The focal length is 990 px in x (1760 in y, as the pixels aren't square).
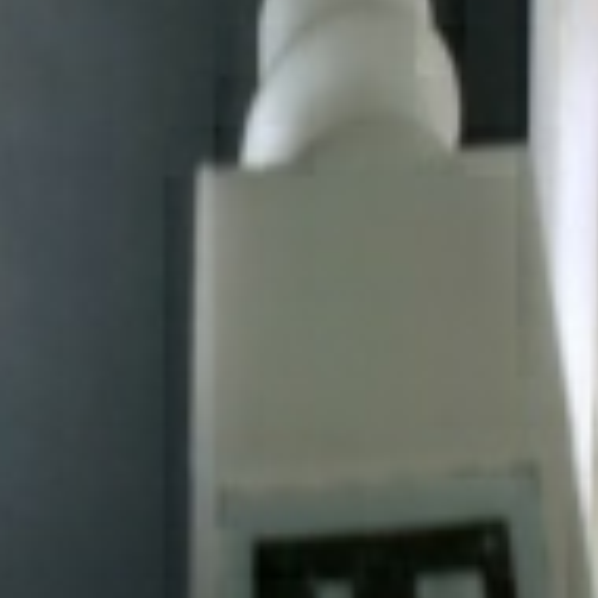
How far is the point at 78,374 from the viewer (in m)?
0.193

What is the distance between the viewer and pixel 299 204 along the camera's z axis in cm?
8.4

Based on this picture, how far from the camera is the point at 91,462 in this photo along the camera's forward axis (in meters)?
0.199

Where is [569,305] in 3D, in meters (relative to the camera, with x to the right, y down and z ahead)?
(0.040, 0.001, 0.146)

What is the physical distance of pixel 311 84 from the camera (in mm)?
94

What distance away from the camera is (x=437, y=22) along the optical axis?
0.549 feet

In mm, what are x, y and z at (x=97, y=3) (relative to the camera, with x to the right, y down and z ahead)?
(-35, -29, 172)

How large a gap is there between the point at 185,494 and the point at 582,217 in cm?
9.0

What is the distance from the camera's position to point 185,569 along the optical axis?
0.672 ft

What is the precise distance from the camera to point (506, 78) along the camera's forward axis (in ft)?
0.555

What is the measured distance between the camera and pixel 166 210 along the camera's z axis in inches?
7.17

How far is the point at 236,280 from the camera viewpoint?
8.2 centimetres

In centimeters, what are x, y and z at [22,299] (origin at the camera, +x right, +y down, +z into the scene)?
(-5.2, 0.0, 19.0)
